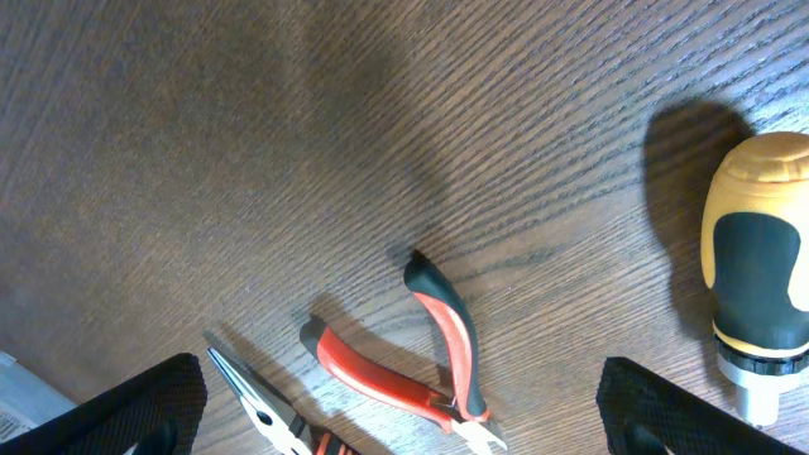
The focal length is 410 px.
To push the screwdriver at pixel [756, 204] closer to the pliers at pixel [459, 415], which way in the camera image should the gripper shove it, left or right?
left
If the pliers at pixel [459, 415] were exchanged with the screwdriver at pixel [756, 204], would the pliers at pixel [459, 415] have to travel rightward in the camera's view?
yes
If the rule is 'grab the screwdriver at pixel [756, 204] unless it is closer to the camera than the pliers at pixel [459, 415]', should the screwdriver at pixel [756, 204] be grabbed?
no
